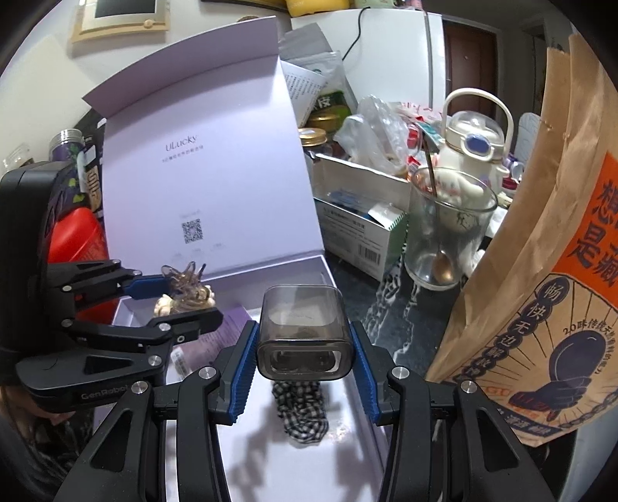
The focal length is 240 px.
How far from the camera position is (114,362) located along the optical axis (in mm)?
77

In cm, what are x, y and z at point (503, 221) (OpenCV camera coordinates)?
(12.1, -2.6, 10.5)

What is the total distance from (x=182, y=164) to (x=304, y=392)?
219 millimetres

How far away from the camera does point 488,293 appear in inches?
4.43

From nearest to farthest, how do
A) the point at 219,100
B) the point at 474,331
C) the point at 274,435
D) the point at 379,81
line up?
the point at 474,331
the point at 274,435
the point at 219,100
the point at 379,81

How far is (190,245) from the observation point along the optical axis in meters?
0.197

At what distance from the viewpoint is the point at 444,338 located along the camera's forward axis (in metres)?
0.178

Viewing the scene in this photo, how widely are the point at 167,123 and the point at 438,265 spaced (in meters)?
0.314

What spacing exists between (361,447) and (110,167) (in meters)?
0.358

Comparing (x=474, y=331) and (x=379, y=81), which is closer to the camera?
(x=474, y=331)

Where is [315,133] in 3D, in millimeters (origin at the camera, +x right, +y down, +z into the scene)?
(17, -196, 318)

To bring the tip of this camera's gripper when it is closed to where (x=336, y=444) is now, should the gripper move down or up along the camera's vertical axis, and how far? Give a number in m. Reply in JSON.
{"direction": "down", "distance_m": 0.099}

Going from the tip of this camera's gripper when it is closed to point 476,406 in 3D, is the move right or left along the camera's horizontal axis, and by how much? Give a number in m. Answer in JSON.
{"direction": "right", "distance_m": 0.057}

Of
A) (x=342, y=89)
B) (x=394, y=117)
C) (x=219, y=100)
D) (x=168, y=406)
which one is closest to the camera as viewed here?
(x=168, y=406)

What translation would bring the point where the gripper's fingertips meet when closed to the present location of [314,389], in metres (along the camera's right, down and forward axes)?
(0.006, 0.053, 0.023)

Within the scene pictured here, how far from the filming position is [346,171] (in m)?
0.226

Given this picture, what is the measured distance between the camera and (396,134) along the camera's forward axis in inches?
9.68

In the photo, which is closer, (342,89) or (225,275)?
(225,275)

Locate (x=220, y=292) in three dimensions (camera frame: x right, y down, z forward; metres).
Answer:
(-0.079, 0.027, 0.213)

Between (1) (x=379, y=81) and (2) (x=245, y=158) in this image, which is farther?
(1) (x=379, y=81)

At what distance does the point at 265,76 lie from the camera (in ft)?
0.601

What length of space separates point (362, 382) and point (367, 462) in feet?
0.357

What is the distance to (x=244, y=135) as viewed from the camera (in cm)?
18.9

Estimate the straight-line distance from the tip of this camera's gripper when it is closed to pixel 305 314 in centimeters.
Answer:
2.2

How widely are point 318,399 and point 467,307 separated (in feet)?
0.421

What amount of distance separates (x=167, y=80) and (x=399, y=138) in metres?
0.282

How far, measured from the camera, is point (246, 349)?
0.313 feet
